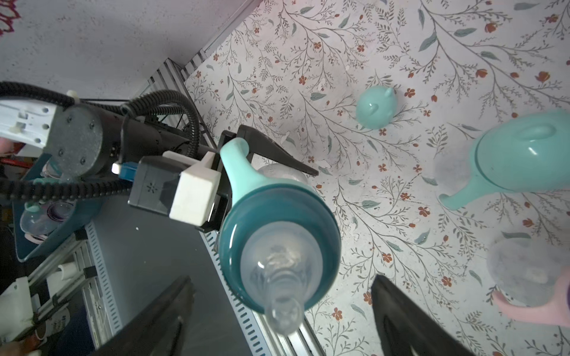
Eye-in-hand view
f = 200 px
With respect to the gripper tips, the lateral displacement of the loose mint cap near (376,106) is 15 cm right.
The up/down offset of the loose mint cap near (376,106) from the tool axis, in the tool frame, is 3 cm up.
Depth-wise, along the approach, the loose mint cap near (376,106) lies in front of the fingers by 28 cm.
